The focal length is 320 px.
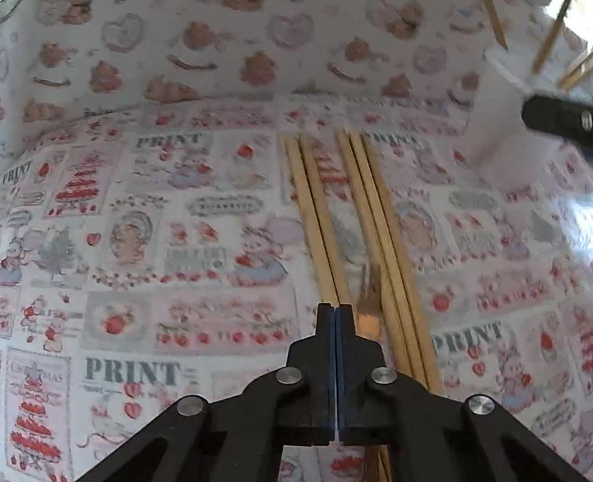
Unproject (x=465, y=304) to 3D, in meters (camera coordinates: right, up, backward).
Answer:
(0.099, -0.039, -0.164)

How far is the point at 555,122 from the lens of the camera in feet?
0.301

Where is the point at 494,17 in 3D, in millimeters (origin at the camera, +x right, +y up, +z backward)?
(139, 164, -152)

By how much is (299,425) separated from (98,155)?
243mm

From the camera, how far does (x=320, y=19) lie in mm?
203

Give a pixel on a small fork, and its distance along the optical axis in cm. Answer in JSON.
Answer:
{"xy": [370, 294], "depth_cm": 16.3}

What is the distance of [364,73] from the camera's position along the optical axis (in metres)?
0.253

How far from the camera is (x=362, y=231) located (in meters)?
0.187

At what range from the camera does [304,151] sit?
224 mm

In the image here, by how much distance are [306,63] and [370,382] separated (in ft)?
0.817

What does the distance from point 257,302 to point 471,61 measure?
0.298 metres

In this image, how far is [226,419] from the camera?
0.214 feet

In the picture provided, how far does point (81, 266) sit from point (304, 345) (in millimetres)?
148

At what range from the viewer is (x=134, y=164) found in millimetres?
207

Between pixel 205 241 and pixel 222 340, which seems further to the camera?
pixel 205 241

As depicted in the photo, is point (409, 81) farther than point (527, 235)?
Yes

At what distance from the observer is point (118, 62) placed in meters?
0.198

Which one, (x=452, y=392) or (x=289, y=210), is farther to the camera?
(x=289, y=210)
